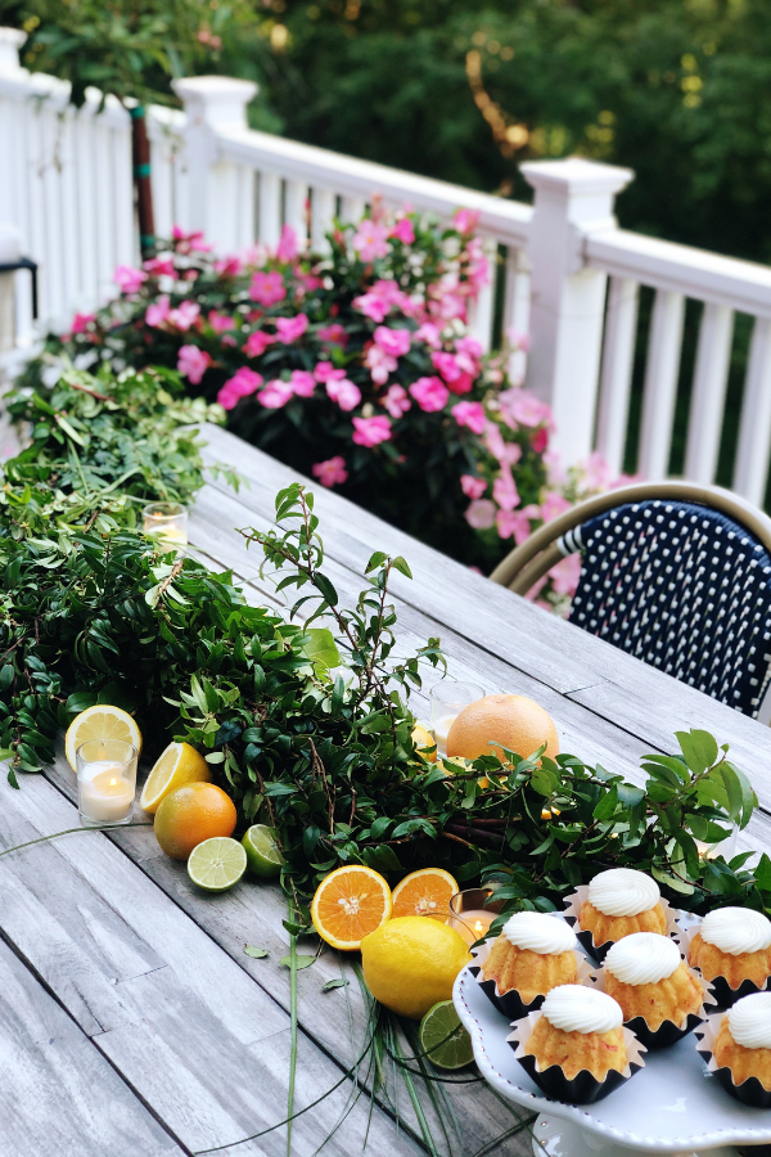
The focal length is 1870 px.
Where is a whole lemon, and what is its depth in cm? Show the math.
Position in the image: (413, 963)
Endpoints: (366, 981), (465, 944)
Size in the image = √((465 - 366)² + (981 - 944)²) = 106 px
Physical size ≈ 7.7 cm
Depth = focal length × physical size / size in the image = 1870 × 7.7 / 106 = 135.8 cm
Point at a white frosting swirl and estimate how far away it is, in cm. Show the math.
Position in the image: (581, 1009)
Endpoints: (542, 1004), (622, 1016)
Size in the image = √((622 - 542)² + (1016 - 1004)²) = 81 px
Physical size ≈ 5.3 cm
Depth = focal length × physical size / size in the image = 1870 × 5.3 / 81 = 122.4 cm
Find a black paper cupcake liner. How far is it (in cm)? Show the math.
Position in the image: (582, 1079)
Endpoints: (514, 1056), (629, 1080)
Size in the image = √((629 - 514)² + (1080 - 1056)²) = 117 px
Physical size ≈ 7.7 cm
Depth = focal length × physical size / size in the image = 1870 × 7.7 / 117 = 123.1 cm
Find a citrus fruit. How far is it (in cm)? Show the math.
Position in the image: (503, 728)
Endpoints: (450, 730), (553, 725)
Size in the image = √((553 - 450)² + (730 - 725)²) = 103 px
Physical size ≈ 8.7 cm
Depth = focal length × physical size / size in the image = 1870 × 8.7 / 103 = 158.0 cm
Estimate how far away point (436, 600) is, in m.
2.04
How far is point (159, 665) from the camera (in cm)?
170.2
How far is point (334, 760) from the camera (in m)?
1.53
